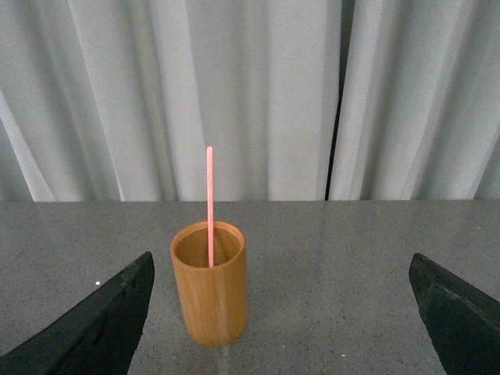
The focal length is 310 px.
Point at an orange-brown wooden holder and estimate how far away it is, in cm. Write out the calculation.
Pixel: (212, 293)
Endpoints: (177, 284), (246, 282)
Size in pixels = √((246 - 177)² + (284 - 282)²) = 69 px
Real size ≈ 7.4 cm
Depth = focal length · real size / size in pixels = 310 · 7.4 / 69 = 33.2 cm
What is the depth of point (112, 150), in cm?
59.3
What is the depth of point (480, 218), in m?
0.588
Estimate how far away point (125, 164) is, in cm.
61.1
